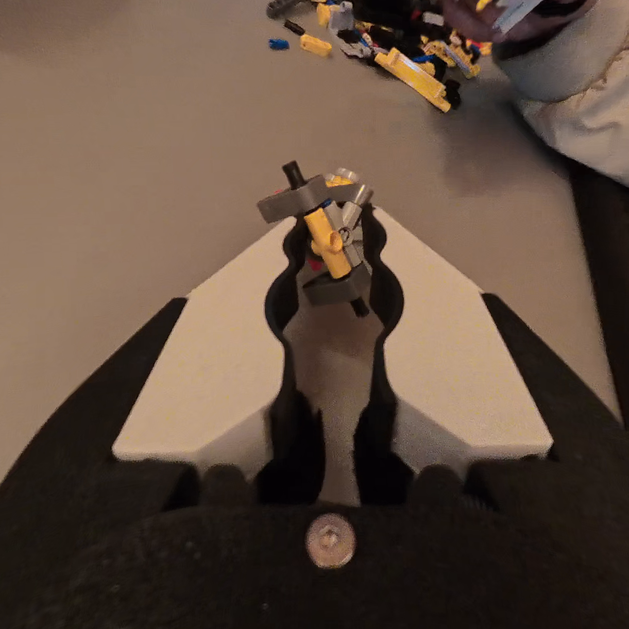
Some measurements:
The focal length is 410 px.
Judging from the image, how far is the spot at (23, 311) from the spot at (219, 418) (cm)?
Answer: Best guess: 12.3 cm.
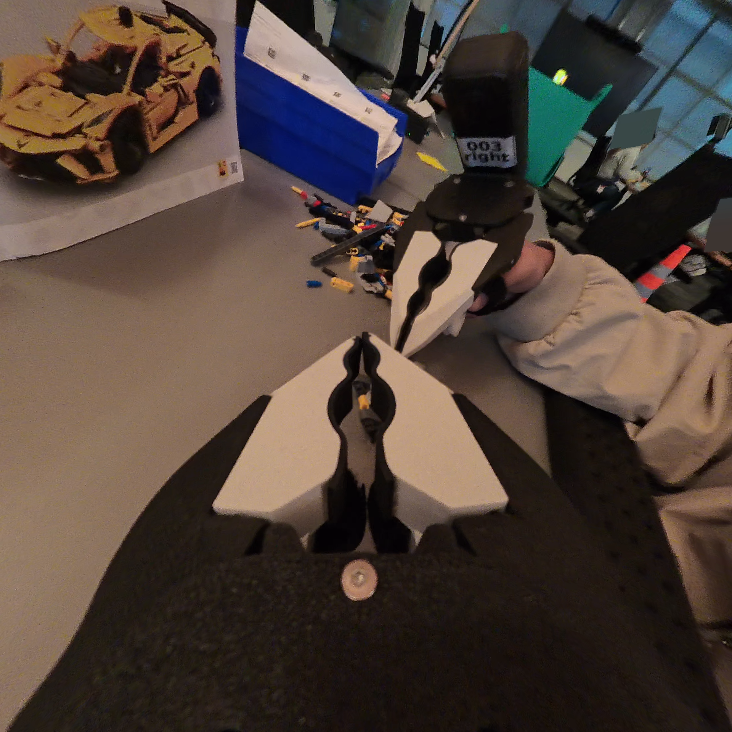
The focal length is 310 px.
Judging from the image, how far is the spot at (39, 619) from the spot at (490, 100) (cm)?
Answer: Best guess: 33.1 cm.
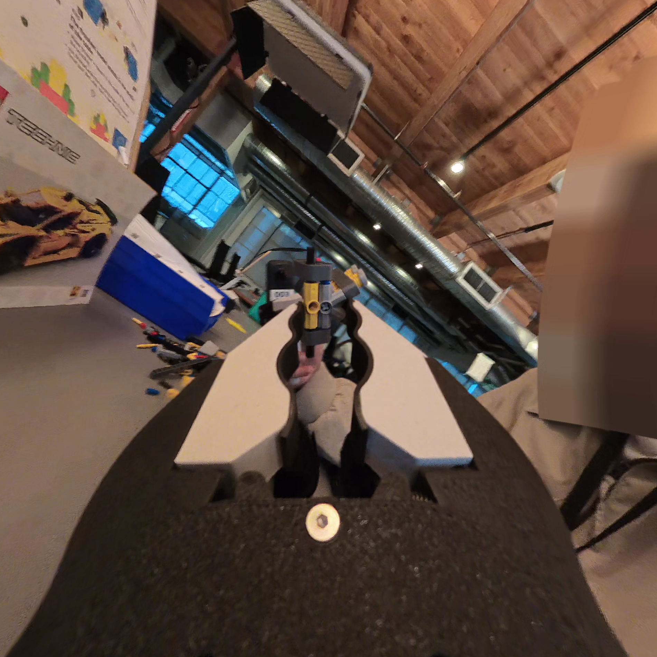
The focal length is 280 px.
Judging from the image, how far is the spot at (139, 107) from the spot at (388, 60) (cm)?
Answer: Best guess: 348.3 cm.
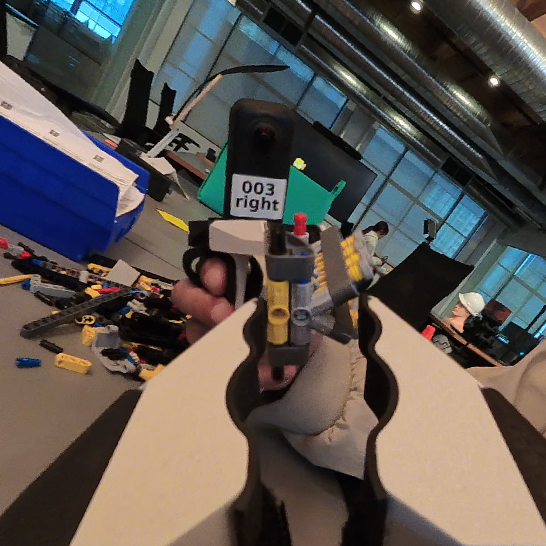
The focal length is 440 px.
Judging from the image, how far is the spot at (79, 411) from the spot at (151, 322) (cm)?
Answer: Best guess: 12.4 cm.
